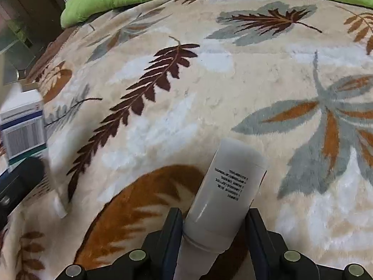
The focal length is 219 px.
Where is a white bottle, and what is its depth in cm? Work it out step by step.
Position in the image: (223, 196)
Opposite edges: (190, 208), (238, 230)
Span in pixels = √((238 - 190)² + (230 - 208)²) = 53 px
Actual span ≈ 2.7 cm
Distance = focal length × actual span / span in pixels = 219 × 2.7 / 53 = 11.2 cm
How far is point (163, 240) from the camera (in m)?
0.087
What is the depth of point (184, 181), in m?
0.167
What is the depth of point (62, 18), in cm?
45.1
